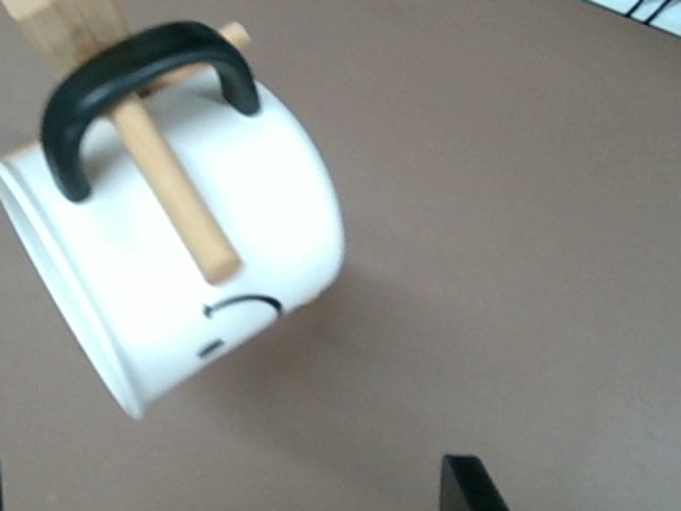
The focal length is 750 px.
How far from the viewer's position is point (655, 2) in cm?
57.3

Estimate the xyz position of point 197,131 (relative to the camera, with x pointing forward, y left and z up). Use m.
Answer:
(0.217, 0.043, 0.037)

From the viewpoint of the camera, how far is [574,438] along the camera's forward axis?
0.51 metres

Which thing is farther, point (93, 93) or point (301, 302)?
point (301, 302)

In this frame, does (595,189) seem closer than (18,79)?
No

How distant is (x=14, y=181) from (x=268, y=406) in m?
0.32

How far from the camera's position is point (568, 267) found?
52.7 centimetres

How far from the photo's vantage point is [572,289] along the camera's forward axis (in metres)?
0.53

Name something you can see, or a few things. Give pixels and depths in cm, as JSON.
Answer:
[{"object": "cup", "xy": [291, 206], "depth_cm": 22.5}]

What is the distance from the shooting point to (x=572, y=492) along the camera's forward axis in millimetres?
506

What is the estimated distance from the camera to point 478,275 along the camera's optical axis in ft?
1.70

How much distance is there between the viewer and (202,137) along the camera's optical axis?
0.713 feet

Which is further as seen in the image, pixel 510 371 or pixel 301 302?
pixel 510 371

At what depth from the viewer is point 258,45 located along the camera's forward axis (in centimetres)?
52.5

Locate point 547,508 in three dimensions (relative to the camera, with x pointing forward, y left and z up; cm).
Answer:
(50.3, -13.2, -16.2)

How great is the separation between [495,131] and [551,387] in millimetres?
178

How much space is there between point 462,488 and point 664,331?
43.4 centimetres

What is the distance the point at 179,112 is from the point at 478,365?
341 millimetres
